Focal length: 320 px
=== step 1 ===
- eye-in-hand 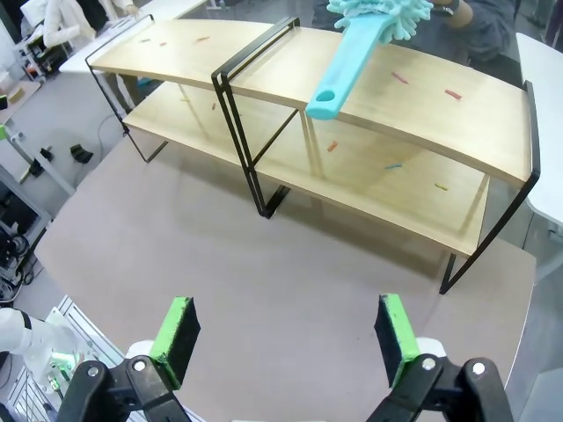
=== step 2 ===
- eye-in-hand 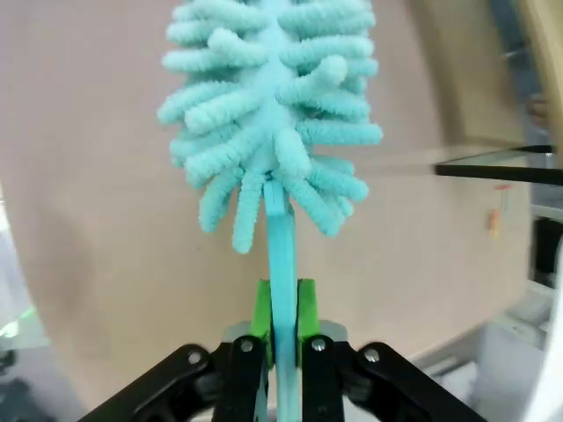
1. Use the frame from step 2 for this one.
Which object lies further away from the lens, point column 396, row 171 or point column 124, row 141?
Farther: point column 396, row 171
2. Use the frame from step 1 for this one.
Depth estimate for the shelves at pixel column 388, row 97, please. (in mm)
Depth: 354 mm.
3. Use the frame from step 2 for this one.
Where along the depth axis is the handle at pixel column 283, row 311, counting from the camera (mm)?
The camera is 119 mm from the handle at pixel column 283, row 311.
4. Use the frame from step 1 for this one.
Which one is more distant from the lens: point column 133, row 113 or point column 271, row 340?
Point column 133, row 113, it's more distant.
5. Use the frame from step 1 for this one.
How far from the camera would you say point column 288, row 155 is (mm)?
Point column 288, row 155 sits about 565 mm away.
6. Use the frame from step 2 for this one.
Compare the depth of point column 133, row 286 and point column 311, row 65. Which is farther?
It would be point column 133, row 286.
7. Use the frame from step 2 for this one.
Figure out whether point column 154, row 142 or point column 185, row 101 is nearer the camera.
Looks like point column 185, row 101.
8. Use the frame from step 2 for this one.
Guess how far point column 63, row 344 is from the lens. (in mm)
Depth: 248 mm.
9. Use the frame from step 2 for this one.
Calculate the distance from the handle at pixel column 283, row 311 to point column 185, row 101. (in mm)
About 85 mm.
